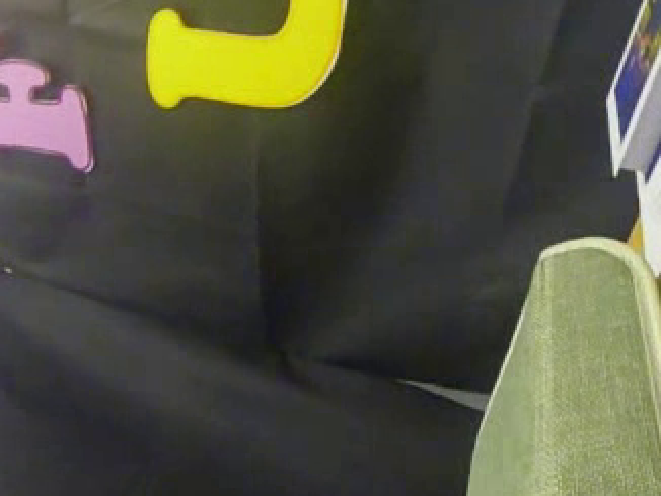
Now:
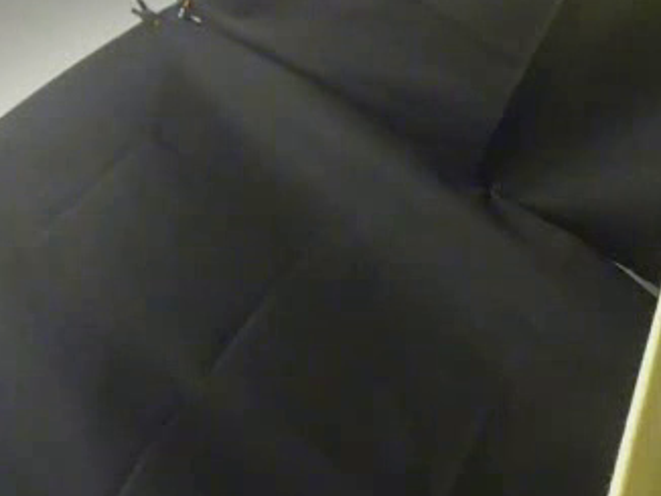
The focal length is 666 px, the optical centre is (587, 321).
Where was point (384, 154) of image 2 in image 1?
[186, 346]
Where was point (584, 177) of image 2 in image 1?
[349, 319]
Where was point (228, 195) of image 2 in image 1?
[74, 416]
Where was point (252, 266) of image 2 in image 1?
[110, 470]
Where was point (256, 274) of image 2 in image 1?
[115, 476]
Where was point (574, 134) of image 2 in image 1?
[322, 281]
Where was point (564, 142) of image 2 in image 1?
[319, 291]
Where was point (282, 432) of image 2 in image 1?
out of view
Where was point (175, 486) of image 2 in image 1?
out of view
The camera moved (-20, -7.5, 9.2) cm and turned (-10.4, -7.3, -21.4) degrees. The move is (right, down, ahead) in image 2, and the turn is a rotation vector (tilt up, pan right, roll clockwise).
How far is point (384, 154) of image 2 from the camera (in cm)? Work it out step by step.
Same point in image 1: (186, 346)
Lens distortion: too large to triangulate
Depth ≈ 103.5 cm
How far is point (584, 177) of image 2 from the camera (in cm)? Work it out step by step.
Same point in image 1: (349, 319)
Lens distortion: too large to triangulate
Depth ≈ 102.1 cm
